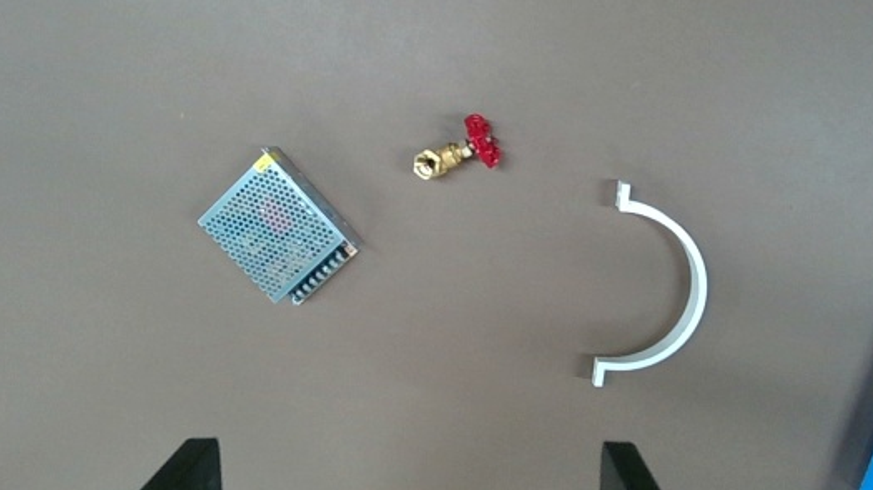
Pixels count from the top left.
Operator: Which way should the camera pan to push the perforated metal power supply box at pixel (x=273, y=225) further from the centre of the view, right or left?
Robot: Right.
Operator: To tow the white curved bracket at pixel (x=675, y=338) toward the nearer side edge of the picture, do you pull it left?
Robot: No.
